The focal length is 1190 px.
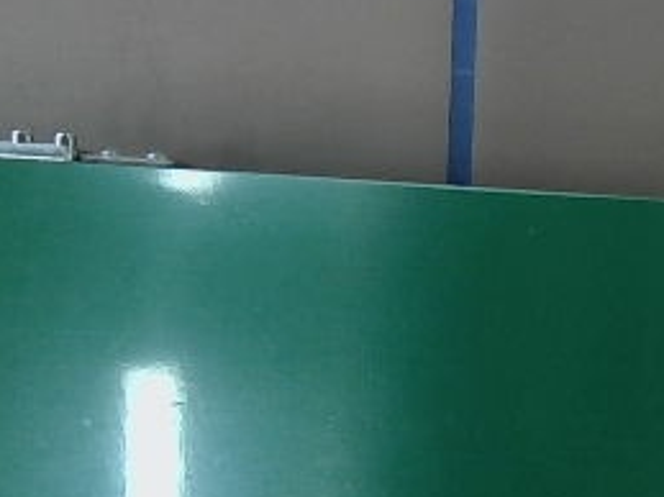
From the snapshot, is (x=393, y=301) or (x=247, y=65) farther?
(x=247, y=65)

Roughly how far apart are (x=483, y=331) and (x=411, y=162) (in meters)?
0.10

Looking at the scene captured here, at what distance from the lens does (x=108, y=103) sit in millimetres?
496

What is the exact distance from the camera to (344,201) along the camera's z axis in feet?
1.36

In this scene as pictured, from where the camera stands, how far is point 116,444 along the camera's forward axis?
422 mm

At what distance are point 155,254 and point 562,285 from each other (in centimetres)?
14.0

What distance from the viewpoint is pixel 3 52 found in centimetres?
50.1

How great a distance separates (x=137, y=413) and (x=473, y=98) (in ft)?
0.59

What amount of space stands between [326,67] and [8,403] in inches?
6.98

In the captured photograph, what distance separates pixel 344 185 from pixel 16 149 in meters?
0.11

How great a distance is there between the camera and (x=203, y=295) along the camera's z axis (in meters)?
0.42

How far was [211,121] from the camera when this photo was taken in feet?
1.61

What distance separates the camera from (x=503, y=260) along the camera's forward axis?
40.8 centimetres

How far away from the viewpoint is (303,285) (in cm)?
41.6

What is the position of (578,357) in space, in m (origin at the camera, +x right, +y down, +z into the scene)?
(0.085, 0.037, 0.404)

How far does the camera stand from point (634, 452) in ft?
1.32

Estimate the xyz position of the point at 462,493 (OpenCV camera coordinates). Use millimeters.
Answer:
(45, 85, 408)

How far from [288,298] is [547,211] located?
94 millimetres

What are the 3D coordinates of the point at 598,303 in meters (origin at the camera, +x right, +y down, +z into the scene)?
(0.092, 0.018, 0.404)

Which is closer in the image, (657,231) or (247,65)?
(657,231)
